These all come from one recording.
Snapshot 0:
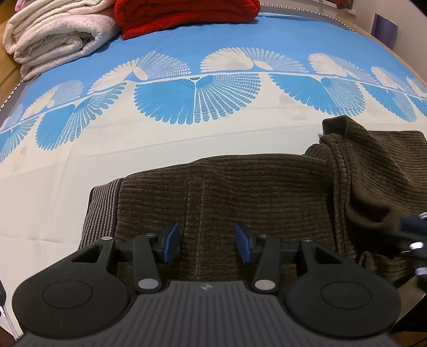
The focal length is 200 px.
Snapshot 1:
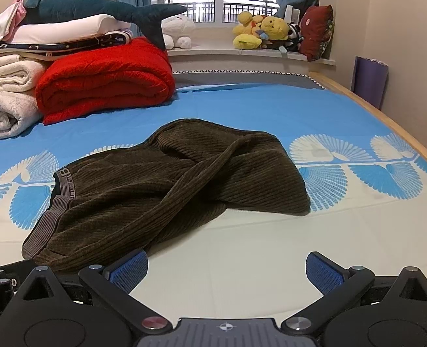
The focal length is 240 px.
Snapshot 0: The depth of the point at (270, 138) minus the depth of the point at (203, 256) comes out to 4.2 inches.
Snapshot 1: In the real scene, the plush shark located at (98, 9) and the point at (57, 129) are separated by 21.4 inches, point to point.
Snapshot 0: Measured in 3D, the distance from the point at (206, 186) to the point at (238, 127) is 5.7 inches.
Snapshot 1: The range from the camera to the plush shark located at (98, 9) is 31.4 inches.
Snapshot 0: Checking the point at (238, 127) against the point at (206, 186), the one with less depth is the point at (206, 186).
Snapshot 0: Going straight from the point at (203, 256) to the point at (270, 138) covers 8.2 inches.
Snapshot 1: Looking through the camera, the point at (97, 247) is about 12.8 inches away.
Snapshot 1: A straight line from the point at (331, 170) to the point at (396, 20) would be 46.8 inches long.
